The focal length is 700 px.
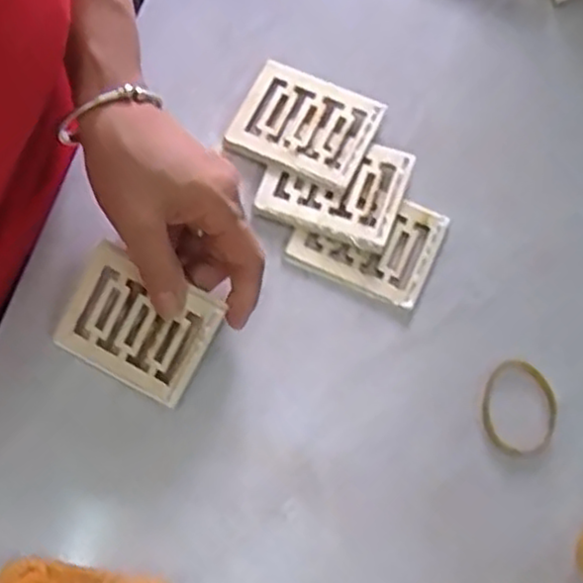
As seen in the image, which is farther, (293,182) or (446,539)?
(293,182)

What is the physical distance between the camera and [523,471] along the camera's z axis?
0.394 metres

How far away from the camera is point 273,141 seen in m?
0.428

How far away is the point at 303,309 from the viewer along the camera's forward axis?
408 mm

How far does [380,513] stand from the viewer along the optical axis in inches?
15.06

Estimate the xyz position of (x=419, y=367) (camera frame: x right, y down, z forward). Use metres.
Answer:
(0.073, 0.044, 0.409)

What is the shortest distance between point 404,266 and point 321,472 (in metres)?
0.128

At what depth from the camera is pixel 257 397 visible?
0.392 metres

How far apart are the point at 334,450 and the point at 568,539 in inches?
5.21

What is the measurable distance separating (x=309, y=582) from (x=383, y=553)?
4.3 cm

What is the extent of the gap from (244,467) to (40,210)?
7.32 inches

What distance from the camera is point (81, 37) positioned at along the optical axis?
341mm

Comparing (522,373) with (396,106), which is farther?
(396,106)

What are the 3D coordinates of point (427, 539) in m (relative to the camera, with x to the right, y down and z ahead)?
(0.073, 0.134, 0.378)

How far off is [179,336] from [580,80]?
11.69 inches

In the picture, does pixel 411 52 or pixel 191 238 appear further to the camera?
pixel 411 52

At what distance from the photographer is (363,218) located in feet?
1.370

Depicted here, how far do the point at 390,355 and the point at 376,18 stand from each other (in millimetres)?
220

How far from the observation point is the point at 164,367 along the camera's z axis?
0.383 m

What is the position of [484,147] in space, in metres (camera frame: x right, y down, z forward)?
(0.116, -0.086, 0.448)

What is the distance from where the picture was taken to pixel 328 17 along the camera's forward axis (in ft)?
1.558
